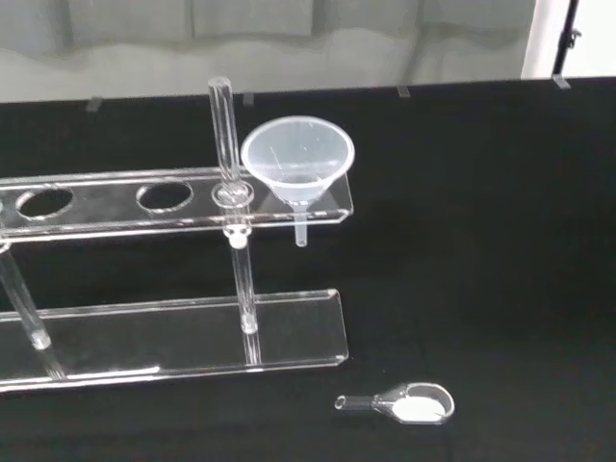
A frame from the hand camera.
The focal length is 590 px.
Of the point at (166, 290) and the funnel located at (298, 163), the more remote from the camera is the point at (166, 290).
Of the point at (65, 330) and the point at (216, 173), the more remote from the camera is the point at (65, 330).
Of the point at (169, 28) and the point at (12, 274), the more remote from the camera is the point at (169, 28).
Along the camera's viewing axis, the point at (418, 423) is 53 centimeters out.
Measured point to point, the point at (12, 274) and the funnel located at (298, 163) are 28 centimeters apart.
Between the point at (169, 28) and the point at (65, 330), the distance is 68 centimeters.
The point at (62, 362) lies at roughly 59 centimeters from the camera.
